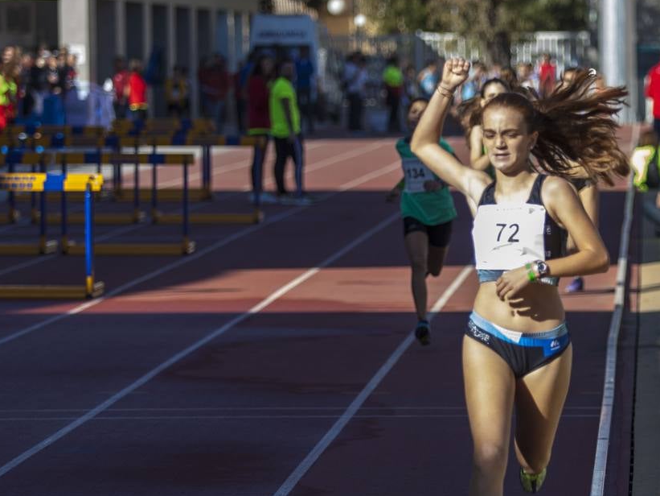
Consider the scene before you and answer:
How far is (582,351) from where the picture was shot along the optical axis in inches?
541

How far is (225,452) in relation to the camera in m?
10.2

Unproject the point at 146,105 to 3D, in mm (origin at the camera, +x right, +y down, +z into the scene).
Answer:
(-4034, -3123, 43184)

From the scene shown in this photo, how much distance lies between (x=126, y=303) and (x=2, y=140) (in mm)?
8194

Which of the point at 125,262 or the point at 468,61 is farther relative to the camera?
the point at 125,262

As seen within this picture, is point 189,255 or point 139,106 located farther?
point 139,106

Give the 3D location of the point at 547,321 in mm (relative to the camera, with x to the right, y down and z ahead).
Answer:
(760, 258, 6885)

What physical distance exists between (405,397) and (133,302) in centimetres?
567

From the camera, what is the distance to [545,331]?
6868 mm

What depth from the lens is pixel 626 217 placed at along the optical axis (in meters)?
24.5

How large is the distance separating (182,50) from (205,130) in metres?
31.2

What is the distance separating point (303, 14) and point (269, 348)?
39602mm

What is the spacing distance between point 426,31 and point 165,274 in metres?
56.0

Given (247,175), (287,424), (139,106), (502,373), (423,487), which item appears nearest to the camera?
(502,373)

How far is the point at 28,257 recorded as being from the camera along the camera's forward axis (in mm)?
21391

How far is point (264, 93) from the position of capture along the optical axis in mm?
27880

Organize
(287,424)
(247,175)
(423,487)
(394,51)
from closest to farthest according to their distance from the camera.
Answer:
(423,487) → (287,424) → (247,175) → (394,51)

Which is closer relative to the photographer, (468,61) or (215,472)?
(468,61)

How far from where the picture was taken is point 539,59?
60.6 metres

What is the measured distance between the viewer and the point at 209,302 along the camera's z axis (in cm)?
1712

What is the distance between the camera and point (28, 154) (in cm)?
2229

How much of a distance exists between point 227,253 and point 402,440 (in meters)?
11.3

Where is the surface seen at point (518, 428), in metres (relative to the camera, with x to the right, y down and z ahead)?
(0.68, 0.65, 7.06)
